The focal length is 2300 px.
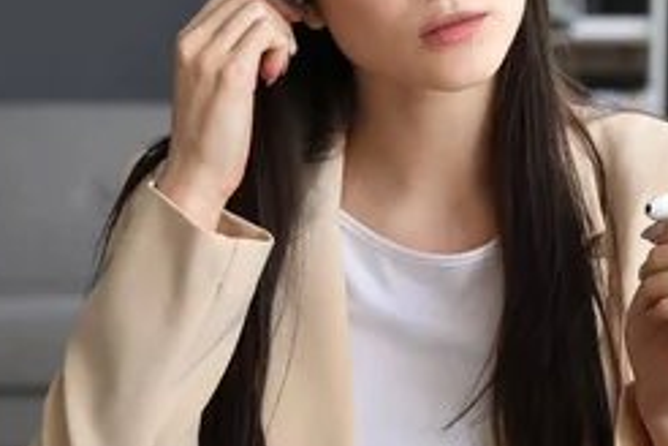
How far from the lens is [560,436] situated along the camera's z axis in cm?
163

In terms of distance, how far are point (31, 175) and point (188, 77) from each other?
358 centimetres

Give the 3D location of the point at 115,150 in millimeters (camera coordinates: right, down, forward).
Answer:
(-486, -160, 5148)

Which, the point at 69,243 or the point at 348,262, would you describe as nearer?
the point at 348,262

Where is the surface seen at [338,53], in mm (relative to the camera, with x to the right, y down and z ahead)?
(3, -133, 1809)

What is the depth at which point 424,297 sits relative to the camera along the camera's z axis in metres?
1.72

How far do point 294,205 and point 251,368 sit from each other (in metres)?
0.14

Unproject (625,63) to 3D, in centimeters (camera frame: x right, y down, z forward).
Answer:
(84, -46, 660)

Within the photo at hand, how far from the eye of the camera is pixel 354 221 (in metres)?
1.76

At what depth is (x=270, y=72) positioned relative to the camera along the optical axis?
163cm

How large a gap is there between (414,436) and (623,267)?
0.20 m

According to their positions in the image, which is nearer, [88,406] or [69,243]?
[88,406]

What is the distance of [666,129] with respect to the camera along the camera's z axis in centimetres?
173

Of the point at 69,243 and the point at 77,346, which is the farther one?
the point at 69,243

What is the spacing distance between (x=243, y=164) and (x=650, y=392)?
33 cm

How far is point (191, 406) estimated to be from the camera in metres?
1.59

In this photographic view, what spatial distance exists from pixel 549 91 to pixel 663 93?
16.0ft

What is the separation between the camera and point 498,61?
161 centimetres

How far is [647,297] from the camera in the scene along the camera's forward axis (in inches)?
56.4

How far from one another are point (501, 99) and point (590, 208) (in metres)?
0.11

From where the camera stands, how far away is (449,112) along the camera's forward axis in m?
1.74
